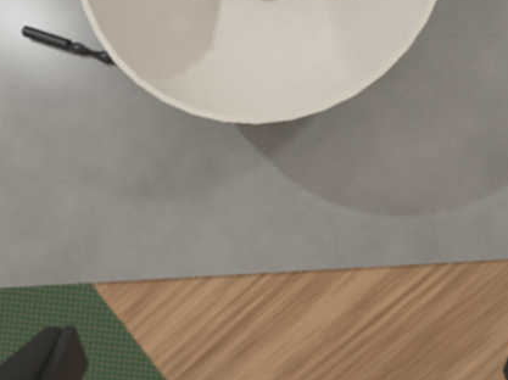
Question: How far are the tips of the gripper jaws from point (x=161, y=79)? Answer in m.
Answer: 0.197 m.

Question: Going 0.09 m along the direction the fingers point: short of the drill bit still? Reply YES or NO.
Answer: YES.

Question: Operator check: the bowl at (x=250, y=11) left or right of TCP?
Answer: Left.

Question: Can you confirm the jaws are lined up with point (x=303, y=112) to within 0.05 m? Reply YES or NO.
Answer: YES.

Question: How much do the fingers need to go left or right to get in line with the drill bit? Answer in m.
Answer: Left 0.141 m.

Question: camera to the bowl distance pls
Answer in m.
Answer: 0.304 m.

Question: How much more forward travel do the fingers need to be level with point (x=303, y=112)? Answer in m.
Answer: 0.150 m.

